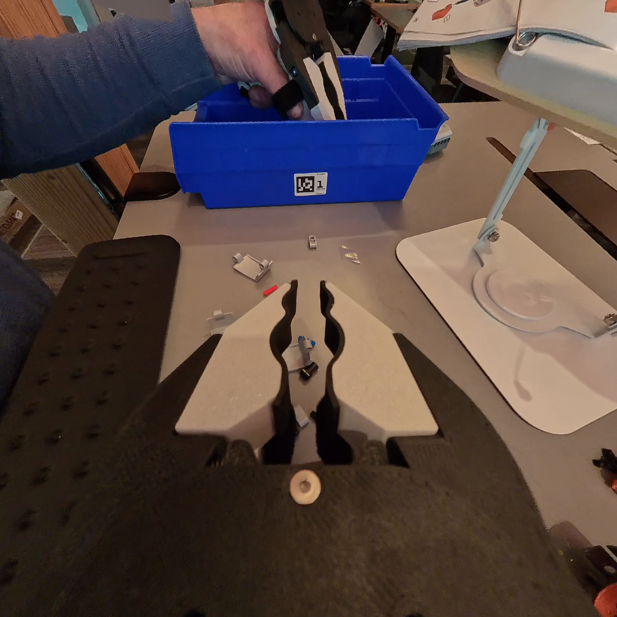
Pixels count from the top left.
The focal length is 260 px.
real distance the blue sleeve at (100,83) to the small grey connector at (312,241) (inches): 10.5
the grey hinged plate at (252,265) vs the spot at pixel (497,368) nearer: spot at pixel (497,368)
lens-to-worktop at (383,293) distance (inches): 10.6
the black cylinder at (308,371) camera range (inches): 8.4
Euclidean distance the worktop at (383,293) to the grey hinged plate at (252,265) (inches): 5.6
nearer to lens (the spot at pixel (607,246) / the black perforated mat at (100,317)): black perforated mat at (100,317)
